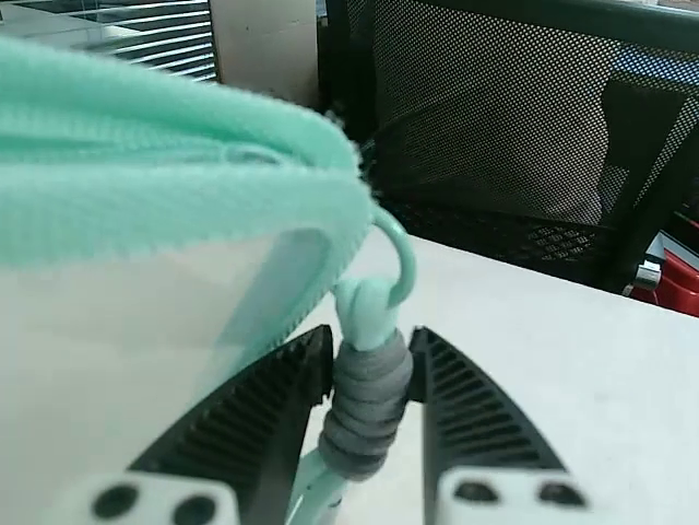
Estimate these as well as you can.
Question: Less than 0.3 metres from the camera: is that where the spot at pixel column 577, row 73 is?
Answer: Nope.

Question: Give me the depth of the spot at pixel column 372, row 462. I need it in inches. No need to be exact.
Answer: Approx. 5 inches.

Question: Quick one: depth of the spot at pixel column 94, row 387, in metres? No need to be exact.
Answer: Approx. 0.26 metres.

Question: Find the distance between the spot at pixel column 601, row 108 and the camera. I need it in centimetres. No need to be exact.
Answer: Approx. 54 centimetres.

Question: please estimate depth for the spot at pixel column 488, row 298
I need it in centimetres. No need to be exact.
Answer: Approx. 37 centimetres.

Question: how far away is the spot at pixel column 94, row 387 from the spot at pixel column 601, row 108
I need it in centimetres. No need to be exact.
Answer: Approx. 54 centimetres.

